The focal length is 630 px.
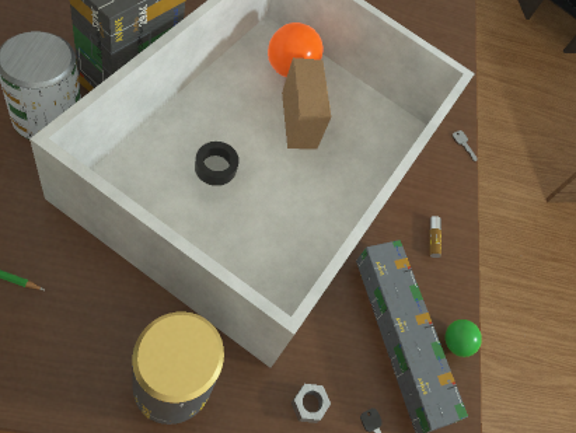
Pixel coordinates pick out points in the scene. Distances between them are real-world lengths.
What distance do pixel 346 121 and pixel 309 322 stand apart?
27.5 centimetres

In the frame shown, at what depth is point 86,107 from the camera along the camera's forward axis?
625 millimetres

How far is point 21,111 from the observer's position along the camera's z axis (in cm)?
67.8

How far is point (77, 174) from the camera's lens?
0.59m

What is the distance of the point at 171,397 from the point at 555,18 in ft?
7.15

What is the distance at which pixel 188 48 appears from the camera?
731 mm

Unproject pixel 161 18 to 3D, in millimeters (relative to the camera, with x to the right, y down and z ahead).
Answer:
(-137, -216, 682)

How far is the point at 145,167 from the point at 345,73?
305 millimetres

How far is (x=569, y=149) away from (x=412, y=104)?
51.98 inches

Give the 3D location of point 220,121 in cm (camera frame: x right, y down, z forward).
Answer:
(-8.3, -12.0, 78.8)

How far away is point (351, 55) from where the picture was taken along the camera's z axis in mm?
837

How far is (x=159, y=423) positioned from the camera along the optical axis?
2.076 feet

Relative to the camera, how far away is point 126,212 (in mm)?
591

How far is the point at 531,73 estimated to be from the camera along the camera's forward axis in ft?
6.74
